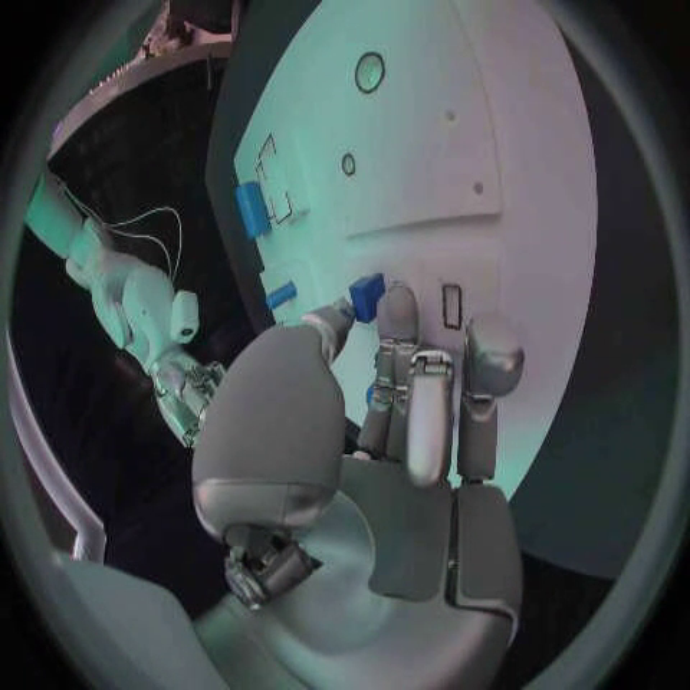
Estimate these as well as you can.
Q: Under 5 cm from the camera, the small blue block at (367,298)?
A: No
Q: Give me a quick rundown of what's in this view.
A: A grey robotic hand fills the foreground, reaching over a pale board with outlined shapes and a few blue pieces on and around it. Another robot arm with a mechanical hand is off to the left against a dark background. The view is circular with dark corners, like a fisheye lens.
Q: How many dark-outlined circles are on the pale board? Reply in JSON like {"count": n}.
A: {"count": 2}
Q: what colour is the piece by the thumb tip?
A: Dark blue
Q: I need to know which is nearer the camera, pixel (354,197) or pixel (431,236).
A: Pixel (431,236)
